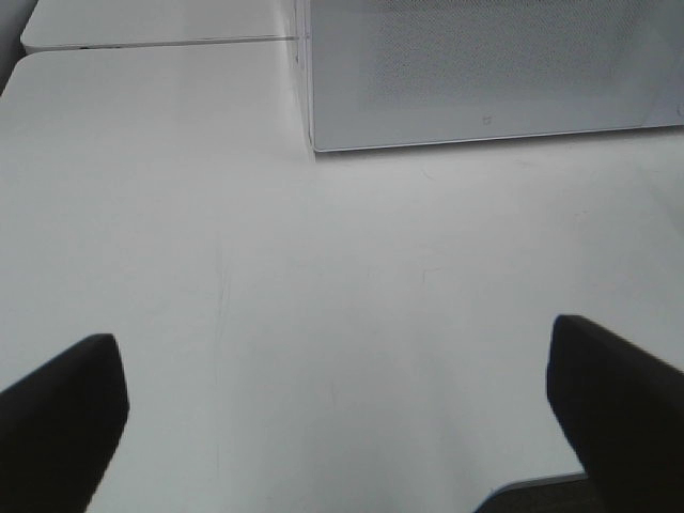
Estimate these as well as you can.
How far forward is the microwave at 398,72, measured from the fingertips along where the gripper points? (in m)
0.397 m

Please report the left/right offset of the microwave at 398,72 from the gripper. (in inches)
Right 2.3 in

